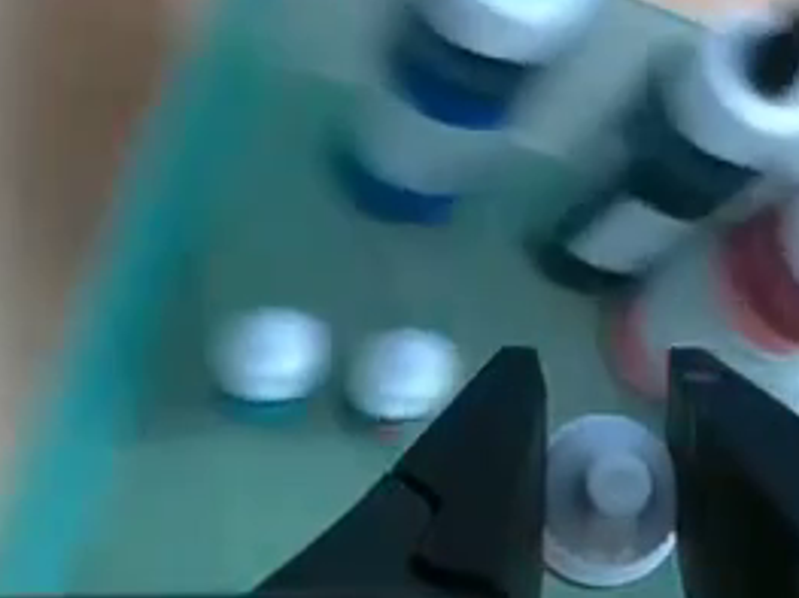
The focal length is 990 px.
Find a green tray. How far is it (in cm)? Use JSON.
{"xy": [174, 493], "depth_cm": 22.0}
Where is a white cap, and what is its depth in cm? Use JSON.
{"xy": [274, 347], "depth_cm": 21.4}
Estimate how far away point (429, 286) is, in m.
0.257
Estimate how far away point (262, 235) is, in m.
0.247
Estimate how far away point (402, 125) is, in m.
0.219
